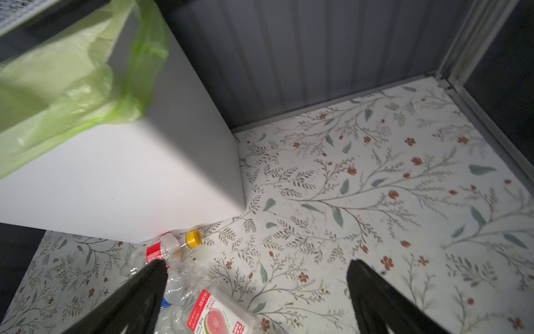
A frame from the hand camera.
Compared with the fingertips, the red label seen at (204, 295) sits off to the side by 8.2 cm left.
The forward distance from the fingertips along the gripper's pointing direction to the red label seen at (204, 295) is 11.8 cm.
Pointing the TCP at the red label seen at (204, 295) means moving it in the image down.
